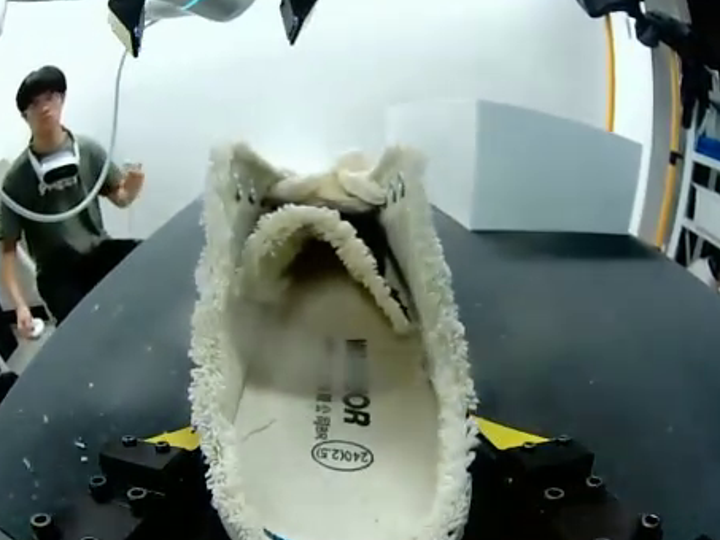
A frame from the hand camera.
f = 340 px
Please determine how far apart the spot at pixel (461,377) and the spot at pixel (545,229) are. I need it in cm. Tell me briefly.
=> roughly 35.0 centimeters
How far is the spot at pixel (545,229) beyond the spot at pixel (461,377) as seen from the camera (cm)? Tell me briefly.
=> 27.9 centimeters farther.
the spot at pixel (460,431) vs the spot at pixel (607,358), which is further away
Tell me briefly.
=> That would be the spot at pixel (607,358).
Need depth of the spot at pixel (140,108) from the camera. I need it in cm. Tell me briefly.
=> 117.2 centimeters, roughly.
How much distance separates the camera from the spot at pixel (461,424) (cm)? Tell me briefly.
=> The depth is 7.3 centimeters.
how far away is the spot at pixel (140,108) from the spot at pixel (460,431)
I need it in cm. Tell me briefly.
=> I'd say 170.0 centimeters.
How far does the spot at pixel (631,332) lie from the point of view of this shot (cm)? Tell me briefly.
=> Close to 17.3 centimeters.
